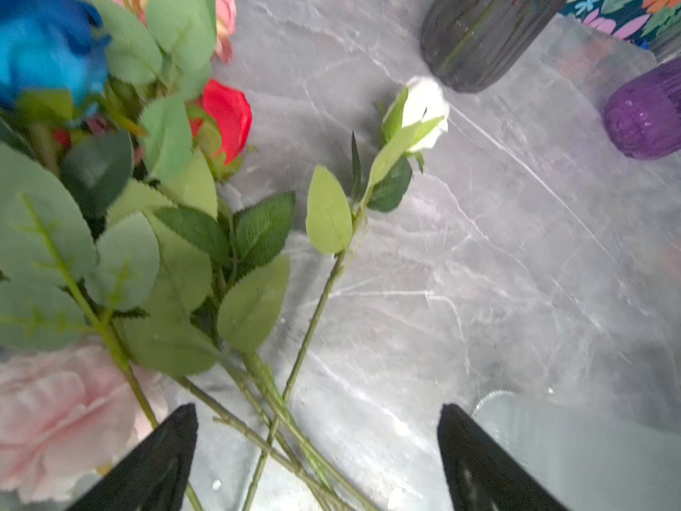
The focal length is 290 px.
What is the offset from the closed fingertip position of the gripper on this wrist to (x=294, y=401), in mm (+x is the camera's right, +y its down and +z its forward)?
(-24, 38, 92)

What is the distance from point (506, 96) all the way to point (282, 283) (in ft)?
1.174

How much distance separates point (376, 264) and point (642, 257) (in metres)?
0.379

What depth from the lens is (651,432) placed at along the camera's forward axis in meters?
0.314

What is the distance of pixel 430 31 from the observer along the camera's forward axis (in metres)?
0.298

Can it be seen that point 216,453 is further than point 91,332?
Yes

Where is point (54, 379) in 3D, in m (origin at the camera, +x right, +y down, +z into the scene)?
(-0.117, 0.047, 0.108)

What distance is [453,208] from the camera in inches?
11.03

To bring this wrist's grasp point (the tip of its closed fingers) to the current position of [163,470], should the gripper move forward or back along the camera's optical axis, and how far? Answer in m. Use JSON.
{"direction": "back", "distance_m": 0.030}

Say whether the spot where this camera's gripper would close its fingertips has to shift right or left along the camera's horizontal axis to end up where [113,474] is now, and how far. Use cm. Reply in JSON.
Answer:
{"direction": "left", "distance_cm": 4.1}

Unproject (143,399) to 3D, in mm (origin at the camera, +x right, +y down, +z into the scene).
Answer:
(-95, 64, 129)

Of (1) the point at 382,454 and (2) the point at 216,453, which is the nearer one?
(2) the point at 216,453

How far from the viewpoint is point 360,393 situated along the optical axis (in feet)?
0.667

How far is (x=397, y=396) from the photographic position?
0.214m

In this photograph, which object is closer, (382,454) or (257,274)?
(257,274)

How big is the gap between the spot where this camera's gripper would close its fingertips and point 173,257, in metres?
0.099

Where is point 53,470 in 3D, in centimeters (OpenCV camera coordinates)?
(-11.2, 7.9, 10.2)

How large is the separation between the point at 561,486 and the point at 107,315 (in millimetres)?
357

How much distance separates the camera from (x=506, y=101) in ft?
1.164

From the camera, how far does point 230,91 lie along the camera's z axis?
168 millimetres

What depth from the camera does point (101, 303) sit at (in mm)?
123

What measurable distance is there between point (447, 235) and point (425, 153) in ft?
0.255

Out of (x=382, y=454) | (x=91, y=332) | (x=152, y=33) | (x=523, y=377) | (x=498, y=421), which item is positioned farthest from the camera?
(x=523, y=377)

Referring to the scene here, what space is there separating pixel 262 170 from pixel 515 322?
10.20 inches

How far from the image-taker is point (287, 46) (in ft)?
0.817

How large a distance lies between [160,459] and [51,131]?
13.6 cm

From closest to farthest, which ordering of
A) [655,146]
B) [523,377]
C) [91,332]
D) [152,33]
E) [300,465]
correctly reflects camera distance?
[91,332] → [152,33] → [300,465] → [523,377] → [655,146]
